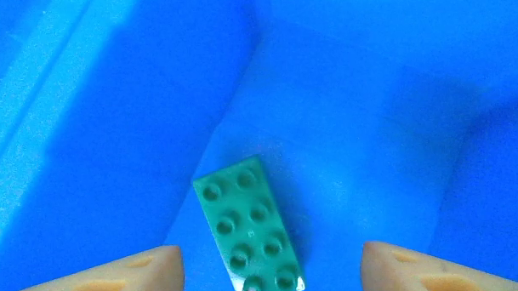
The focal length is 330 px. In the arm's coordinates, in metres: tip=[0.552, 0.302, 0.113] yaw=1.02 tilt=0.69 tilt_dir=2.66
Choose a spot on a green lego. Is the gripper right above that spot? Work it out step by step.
Green lego: at (249, 231)
Going straight down, the gripper lands at: (280, 243)
Error right in the picture ≈ -0.015 m
Error up in the picture ≈ 0.005 m
Picture right, in the arm's axes = (cos(yaw), sin(yaw)) = (cos(1.02), sin(1.02)) = (0.523, 0.852)
Picture up, in the arm's axes = (-sin(yaw), cos(yaw)) = (-0.852, 0.523)
Move = error right * picture right + error up * picture up = -0.015 * (0.523, 0.852) + 0.005 * (-0.852, 0.523) = (-0.012, -0.010) m
Goal = tip + move = (0.552, 0.302) + (-0.012, -0.010) = (0.540, 0.292) m
Distance to move = sqrt((-0.012)^2 + (-0.010)^2) = 0.016 m
Lined up (within 0.02 m)? 0.016 < 0.02, so yes
